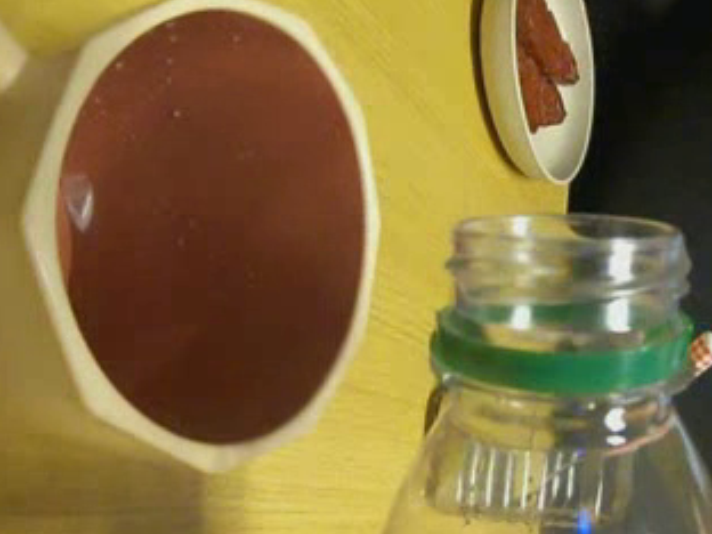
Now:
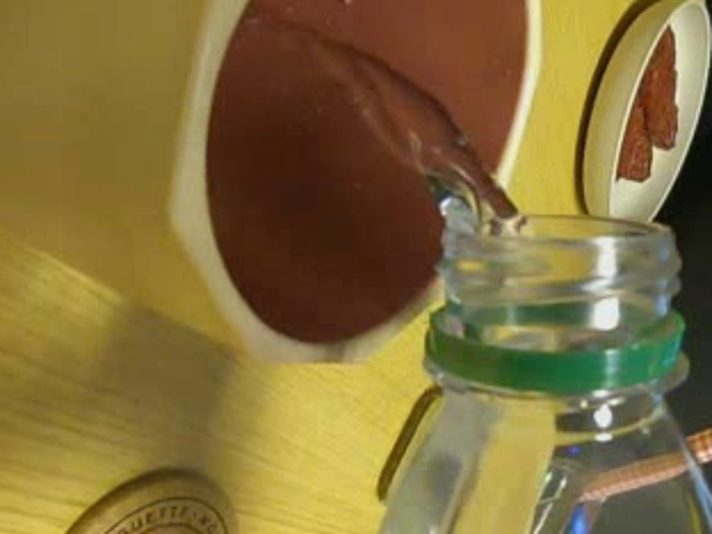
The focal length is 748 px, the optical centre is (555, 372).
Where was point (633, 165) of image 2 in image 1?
[544, 111]
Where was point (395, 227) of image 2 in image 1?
[303, 302]
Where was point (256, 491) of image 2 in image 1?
out of view
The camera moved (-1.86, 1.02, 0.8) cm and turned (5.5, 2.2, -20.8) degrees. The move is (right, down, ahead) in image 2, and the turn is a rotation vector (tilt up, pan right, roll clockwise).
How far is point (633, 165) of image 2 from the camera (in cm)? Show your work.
In image 1: (544, 111)
Lens distortion: too large to triangulate
Depth by eye ≈ 54.5 cm
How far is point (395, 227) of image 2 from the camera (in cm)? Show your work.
In image 1: (303, 302)
Lens distortion: too large to triangulate
Depth by eye ≈ 13.0 cm
